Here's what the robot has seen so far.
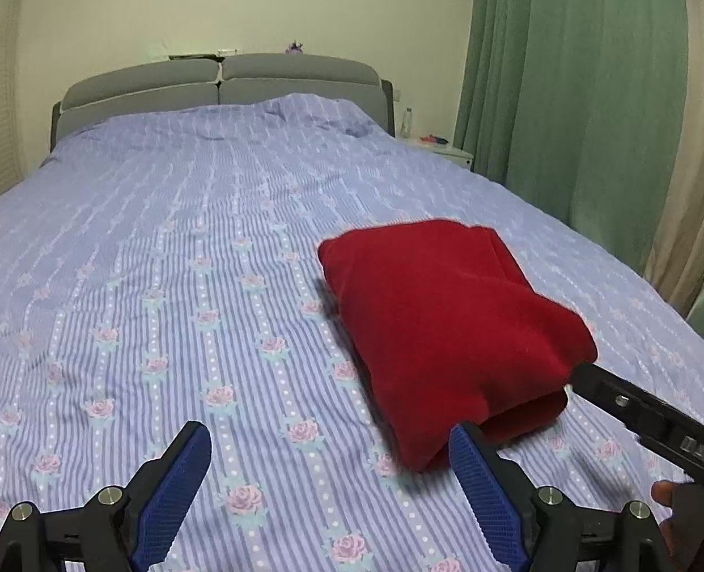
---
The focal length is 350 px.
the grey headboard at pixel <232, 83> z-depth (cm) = 150.0
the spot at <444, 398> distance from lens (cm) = 20.3
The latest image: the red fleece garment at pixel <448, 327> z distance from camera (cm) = 22.3
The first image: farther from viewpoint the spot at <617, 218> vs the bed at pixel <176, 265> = spot at <617, 218>
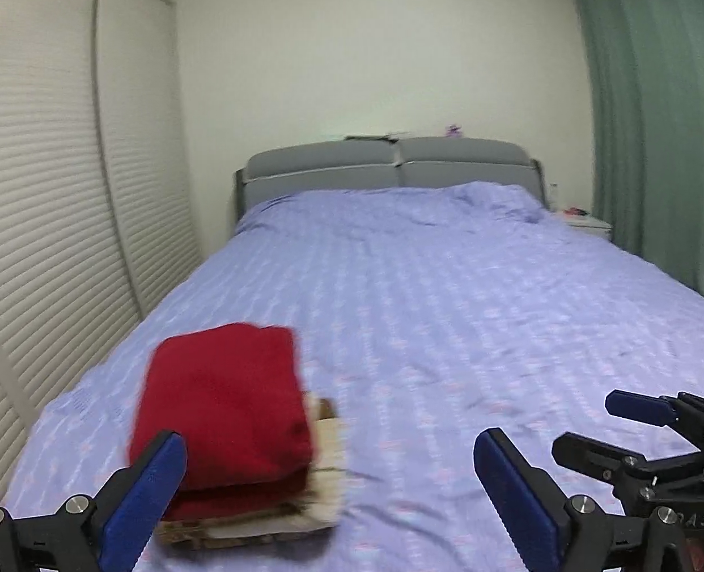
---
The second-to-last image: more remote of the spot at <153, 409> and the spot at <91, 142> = spot at <91, 142>
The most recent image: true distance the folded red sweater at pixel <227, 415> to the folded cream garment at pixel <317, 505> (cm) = 11.3
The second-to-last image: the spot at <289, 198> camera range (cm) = 55.7
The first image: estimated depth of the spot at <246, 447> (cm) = 21.1
